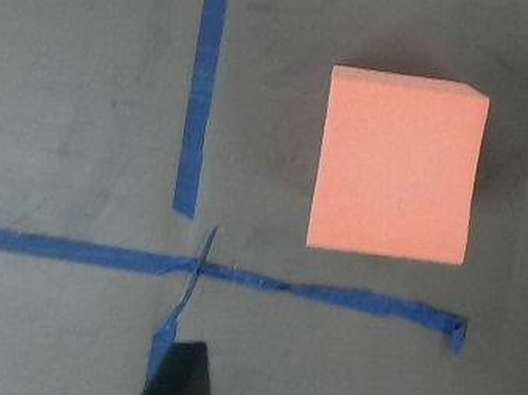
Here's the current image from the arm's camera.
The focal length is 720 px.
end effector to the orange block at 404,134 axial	11.1cm
